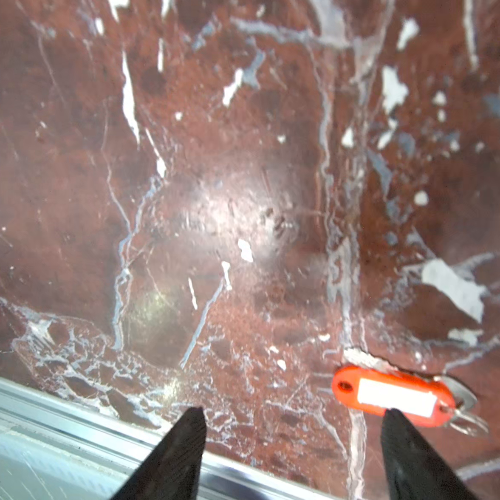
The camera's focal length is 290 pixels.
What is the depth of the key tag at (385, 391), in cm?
11.7
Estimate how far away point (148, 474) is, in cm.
6.6
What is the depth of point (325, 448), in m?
0.154
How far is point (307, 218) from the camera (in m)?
0.098
